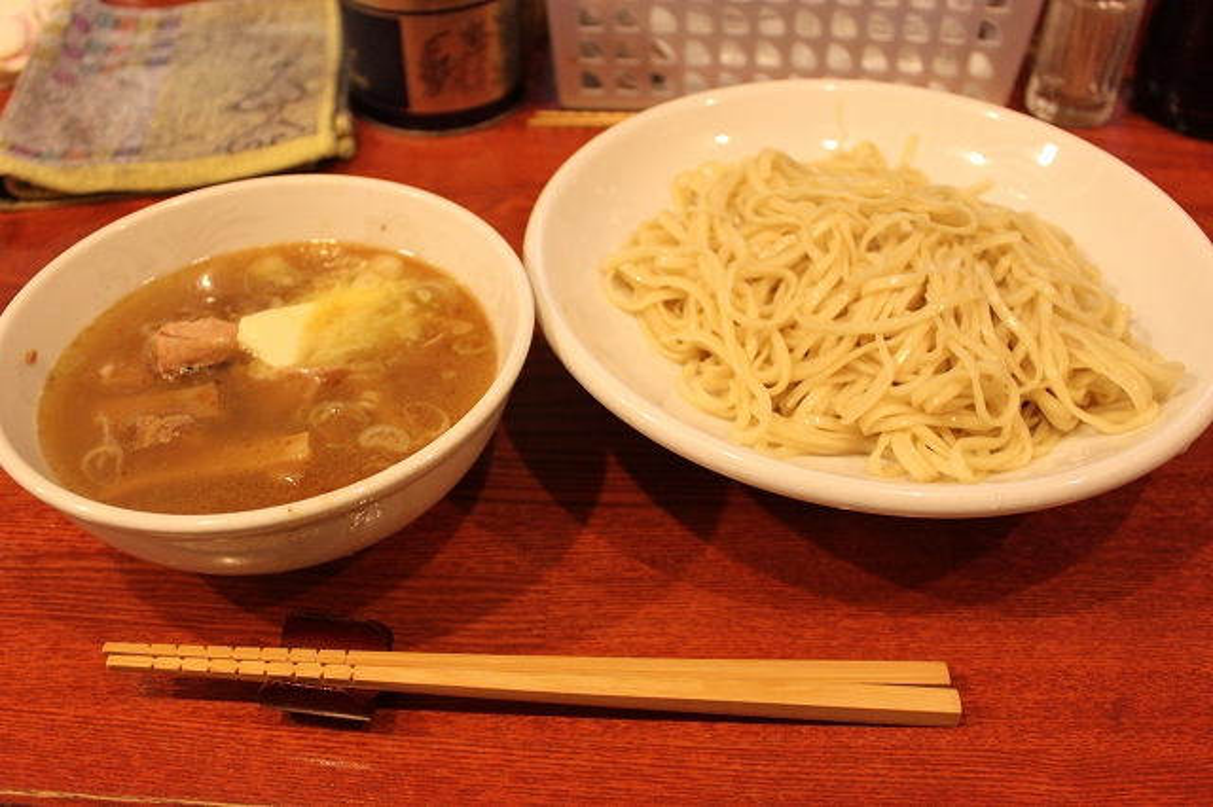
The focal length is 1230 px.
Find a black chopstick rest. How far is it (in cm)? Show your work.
Position in the image: (321, 692)
Edge pixels: (298, 717), (355, 618)
Span in the image = √((355 - 298)² + (717 - 618)²) = 114 px
Actual span ≈ 3.0 cm
Depth = focal length × actual span / span in the image = 1230 × 3.0 / 114 = 32.4 cm
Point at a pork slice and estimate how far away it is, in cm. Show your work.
Position in the image: (194, 345)
Edge pixels: (152, 357), (235, 334)
Span in the image = √((235 - 152)² + (357 - 334)²) = 86 px
Actual span ≈ 2.7 cm
Depth = focal length × actual span / span in the image = 1230 × 2.7 / 86 = 38.6 cm
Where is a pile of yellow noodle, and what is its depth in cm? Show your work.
Position in the image: (884, 315)
Edge pixels: (611, 258), (1174, 383)
Span in the image = √((1174 - 611)² + (383 - 258)²) = 577 px
Actual span ≈ 18.6 cm
Depth = focal length × actual span / span in the image = 1230 × 18.6 / 577 = 39.6 cm
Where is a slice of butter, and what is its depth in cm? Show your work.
Position in the image: (279, 334)
Edge pixels: (237, 340), (313, 334)
Span in the image = √((313 - 237)² + (340 - 334)²) = 76 px
Actual span ≈ 2.4 cm
Depth = focal length × actual span / span in the image = 1230 × 2.4 / 76 = 38.8 cm
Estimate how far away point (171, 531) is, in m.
0.301
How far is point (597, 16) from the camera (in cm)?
53.8
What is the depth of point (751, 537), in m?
0.374
